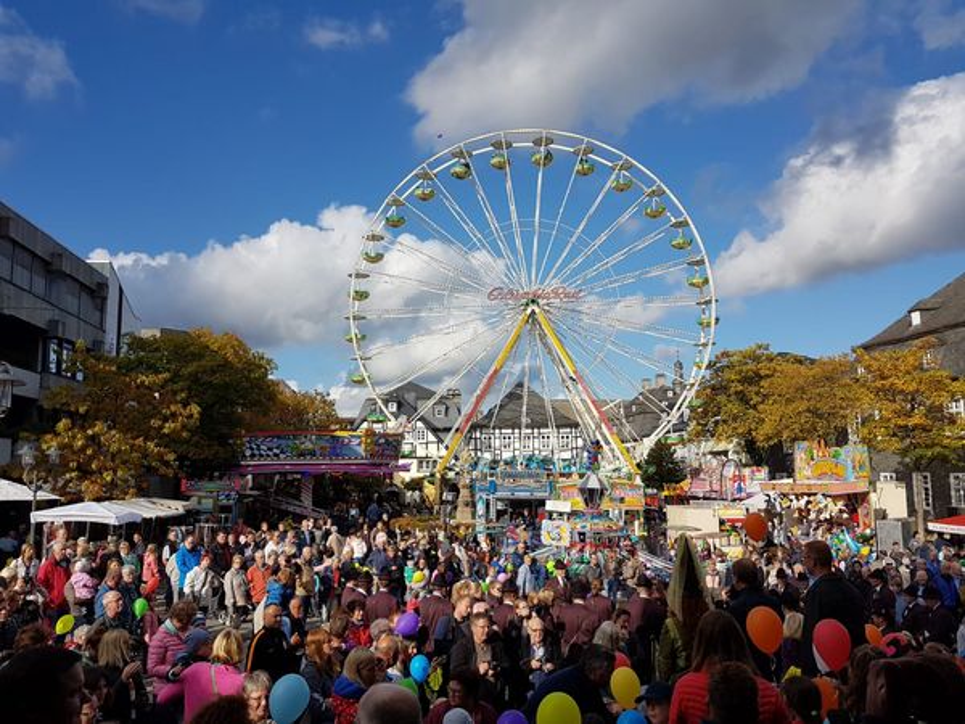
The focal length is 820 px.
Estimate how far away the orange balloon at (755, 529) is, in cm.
980.5
